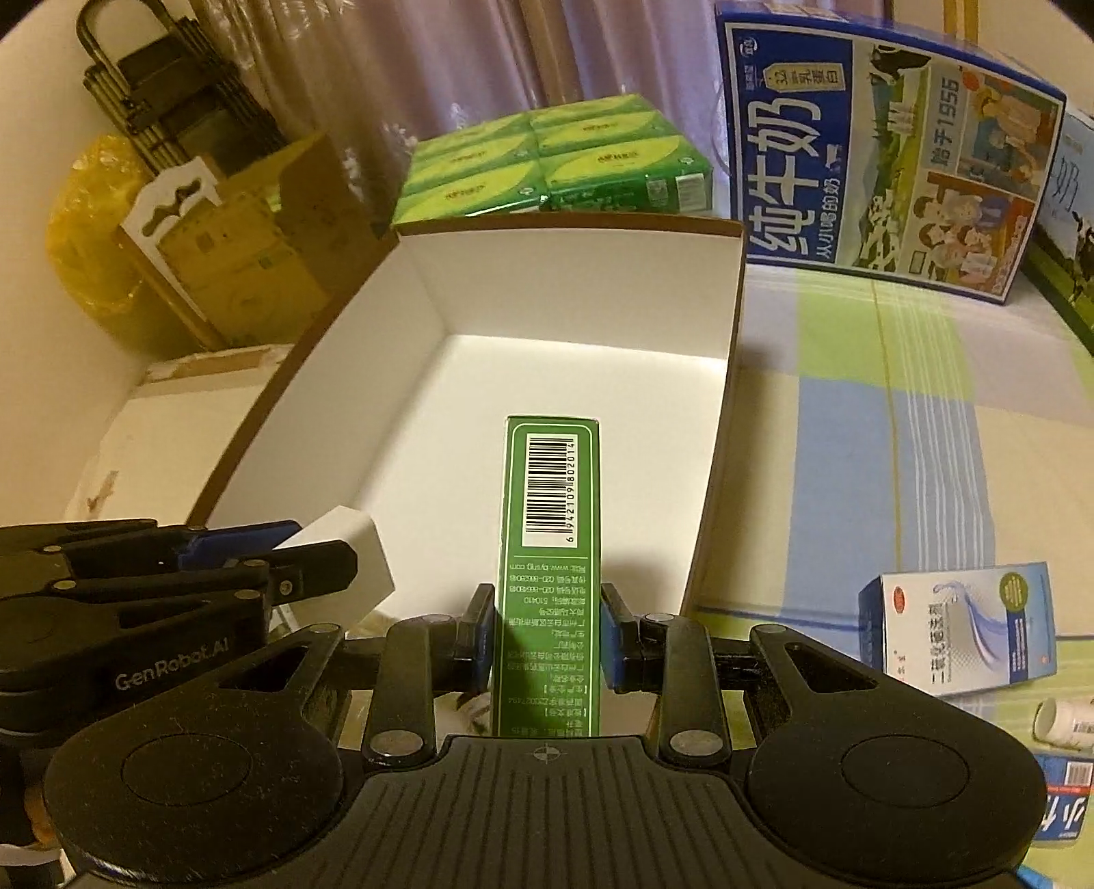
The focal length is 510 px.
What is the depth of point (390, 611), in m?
0.303
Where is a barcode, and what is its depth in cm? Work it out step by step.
Location: (548, 455)
Edge pixels: (549, 546), (551, 435)
Span in pixels = √((551 - 549)² + (546 - 435)²) = 111 px
Actual span ≈ 3.2 cm
Depth = focal length · actual span / span in pixels = 510 · 3.2 / 111 = 14.7 cm
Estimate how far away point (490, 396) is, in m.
0.378
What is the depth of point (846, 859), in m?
0.034
